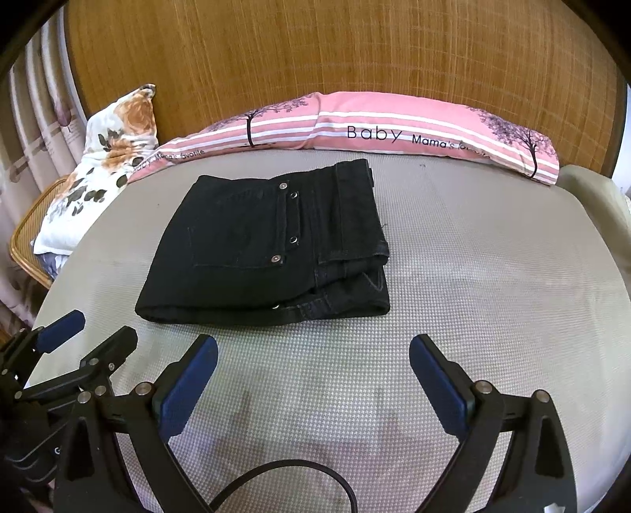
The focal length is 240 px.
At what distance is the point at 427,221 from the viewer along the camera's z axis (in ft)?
0.912

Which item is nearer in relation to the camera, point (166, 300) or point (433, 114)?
point (166, 300)

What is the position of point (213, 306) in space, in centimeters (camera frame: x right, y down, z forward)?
(-8.8, 3.4, 20.0)

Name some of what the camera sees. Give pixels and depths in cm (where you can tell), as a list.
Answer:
- long pink striped pillow (394,126): 34.7 cm
- black cable (293,463)
- woven headboard (335,51)

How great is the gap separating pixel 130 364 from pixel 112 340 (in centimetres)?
12.8

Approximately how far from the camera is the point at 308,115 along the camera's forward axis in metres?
0.375

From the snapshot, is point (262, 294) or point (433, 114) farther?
point (433, 114)

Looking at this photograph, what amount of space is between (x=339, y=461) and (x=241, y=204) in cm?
28.1

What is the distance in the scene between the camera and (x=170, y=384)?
6.9cm

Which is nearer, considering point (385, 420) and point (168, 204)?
point (385, 420)

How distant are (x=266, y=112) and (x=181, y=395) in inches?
19.05

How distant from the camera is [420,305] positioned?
0.209 metres

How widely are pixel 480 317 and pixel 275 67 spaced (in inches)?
25.12

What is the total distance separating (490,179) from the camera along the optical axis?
33.4 centimetres

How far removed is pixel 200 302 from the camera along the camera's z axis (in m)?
0.202

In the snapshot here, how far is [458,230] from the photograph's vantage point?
0.863ft

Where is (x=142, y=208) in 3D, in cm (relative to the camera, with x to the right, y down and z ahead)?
(-34.7, -12.2, 39.7)

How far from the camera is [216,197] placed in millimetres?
291
